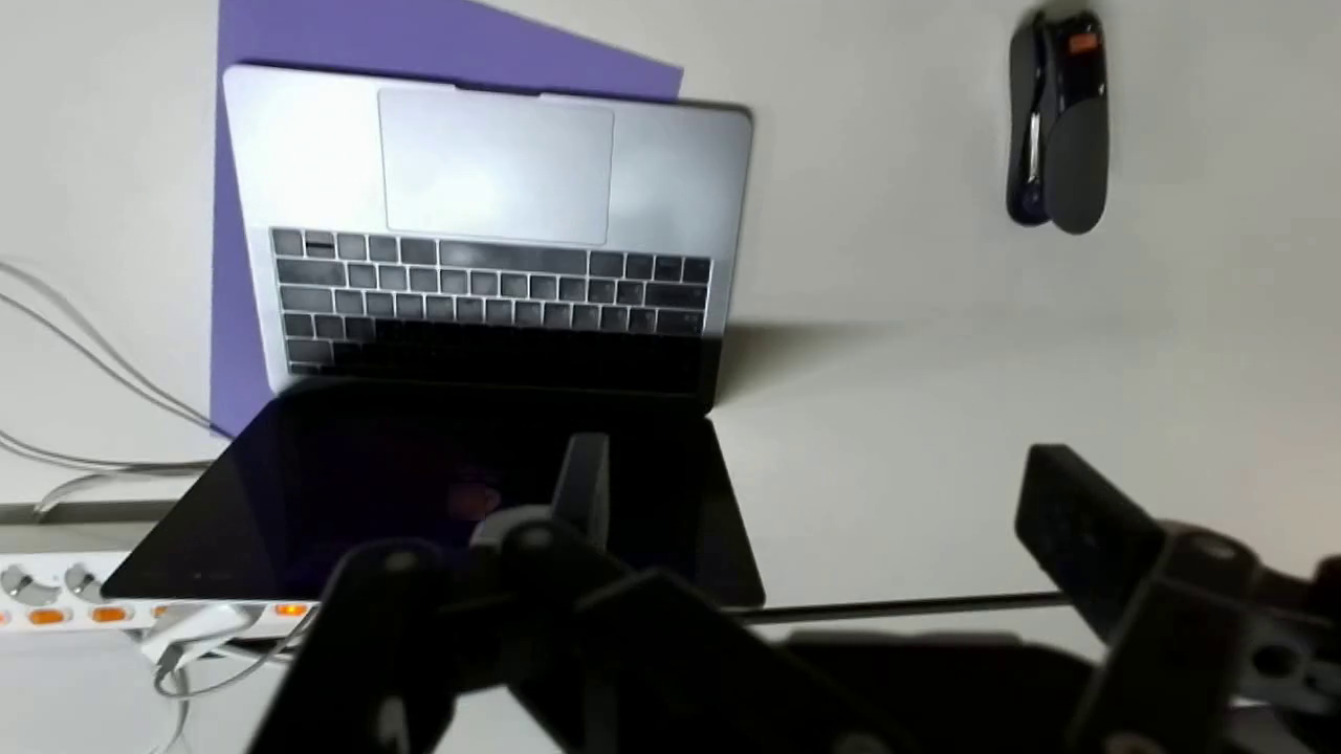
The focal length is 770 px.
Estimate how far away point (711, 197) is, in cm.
49.2
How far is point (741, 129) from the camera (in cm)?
47.7
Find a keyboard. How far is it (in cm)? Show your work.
Location: (365, 284)
Endpoints: (280, 301), (707, 301)
Span in pixels = 707 − 280 = 427 px
True span ≈ 27.7 cm
Distance from the camera = focal length × true span / span in pixels = 770 × 27.7 / 427 = 50.0 cm
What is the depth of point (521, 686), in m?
0.115
